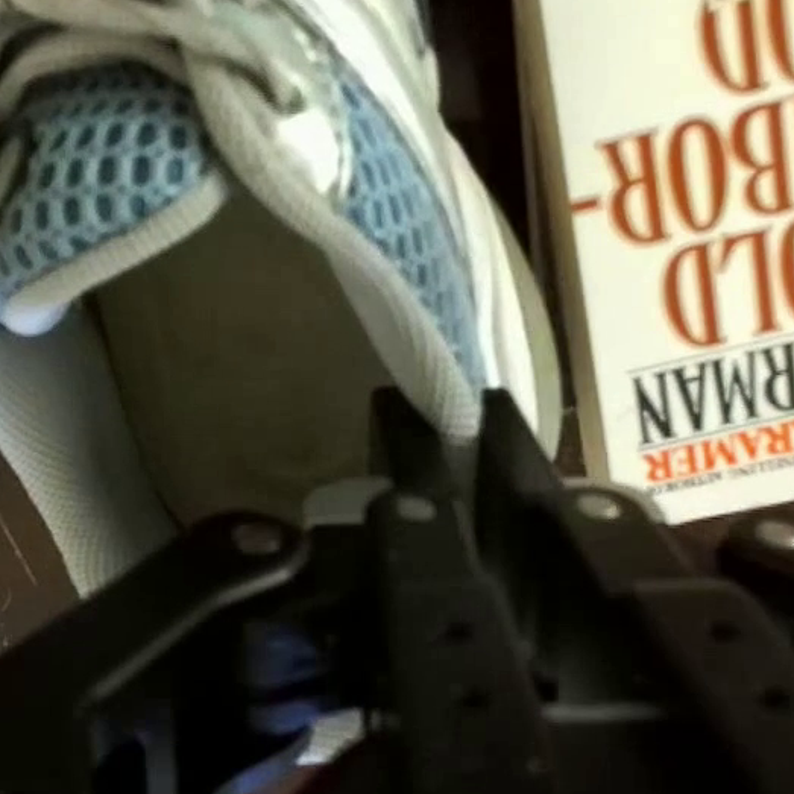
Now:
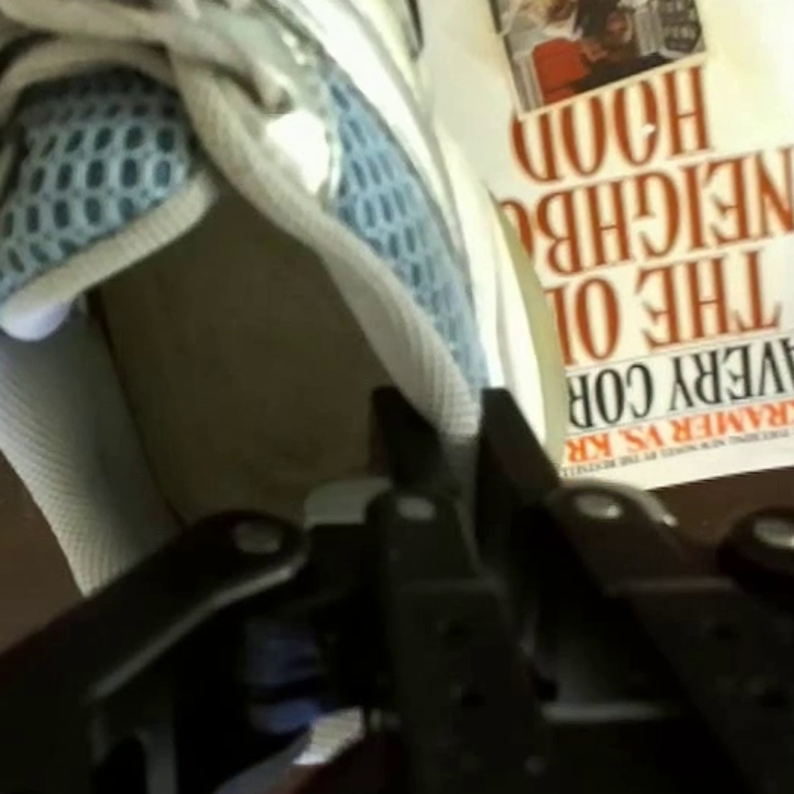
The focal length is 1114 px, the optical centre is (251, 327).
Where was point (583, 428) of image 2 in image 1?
[786, 411]
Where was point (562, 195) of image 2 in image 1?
[767, 108]
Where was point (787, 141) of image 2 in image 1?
out of view
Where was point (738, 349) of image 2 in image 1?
out of view
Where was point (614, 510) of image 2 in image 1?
on the gripper
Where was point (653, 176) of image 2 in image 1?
out of view
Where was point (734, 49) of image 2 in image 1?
out of view
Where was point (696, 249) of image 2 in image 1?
out of view
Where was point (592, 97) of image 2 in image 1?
out of view
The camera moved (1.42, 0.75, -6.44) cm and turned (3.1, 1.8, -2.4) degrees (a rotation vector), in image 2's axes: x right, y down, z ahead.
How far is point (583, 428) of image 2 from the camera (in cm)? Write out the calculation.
Match in image 1: (786, 411)
Lens distortion: small
Corrected for the turn = (786, 411) rotated by (-3.1, -1.8, 2.4) degrees = (741, 492)
Parallax in x = 741 − 583 = 158 px
Pixels from centre = 741 − 251 = 490 px
Depth = (focal length × move right − pixels from centre × move ahead) ÷ parallax = (1114 × 1.42 − 490 × (-6.44)) ÷ 158 = (1581.88 − (-3155.6)) ÷ 158 = 4737.48 ÷ 158 = 30.0 cm
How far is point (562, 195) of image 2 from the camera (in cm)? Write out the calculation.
Match in image 1: (767, 108)
Lens distortion: small
Corrected for the turn = (767, 108) rotated by (-3.1, -1.8, 2.4) degrees = (728, 193)
Parallax in x = 728 − 562 = 166 px
Pixels from centre = 728 − 251 = 477 px
Depth = (focal length × move right − pixels from centre × move ahead) ÷ parallax = (1114 × 1.42 − 477 × (-6.44)) ÷ 166 = (1581.88 − (-3071.88)) ÷ 166 = 4653.76 ÷ 166 = 28.0 cm
